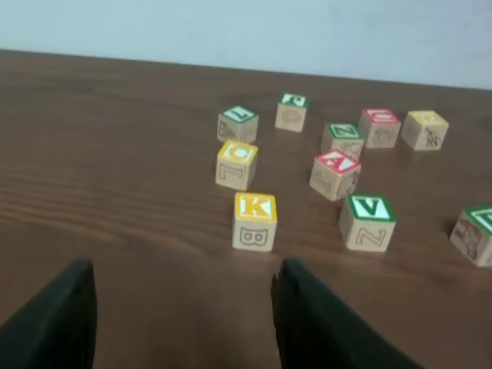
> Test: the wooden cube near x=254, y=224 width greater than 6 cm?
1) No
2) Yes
1) No
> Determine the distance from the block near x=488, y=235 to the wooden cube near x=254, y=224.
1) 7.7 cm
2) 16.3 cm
2) 16.3 cm
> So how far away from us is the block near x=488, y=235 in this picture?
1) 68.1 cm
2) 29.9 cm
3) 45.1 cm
2) 29.9 cm
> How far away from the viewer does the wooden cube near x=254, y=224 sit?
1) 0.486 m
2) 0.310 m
2) 0.310 m
